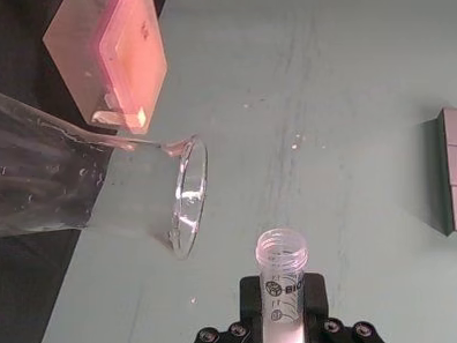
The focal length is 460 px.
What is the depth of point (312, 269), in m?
0.753
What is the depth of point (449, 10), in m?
1.065
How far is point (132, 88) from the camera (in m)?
0.362
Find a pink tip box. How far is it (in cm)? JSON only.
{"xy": [103, 42], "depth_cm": 31.7}
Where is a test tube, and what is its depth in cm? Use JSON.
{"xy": [282, 253], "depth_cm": 14.7}
